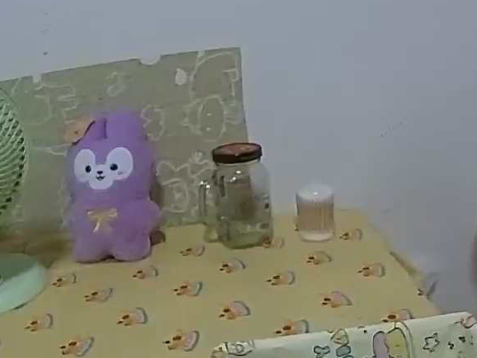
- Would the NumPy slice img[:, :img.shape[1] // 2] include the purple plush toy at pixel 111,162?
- Yes
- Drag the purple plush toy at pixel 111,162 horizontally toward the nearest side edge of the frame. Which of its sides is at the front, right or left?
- Left
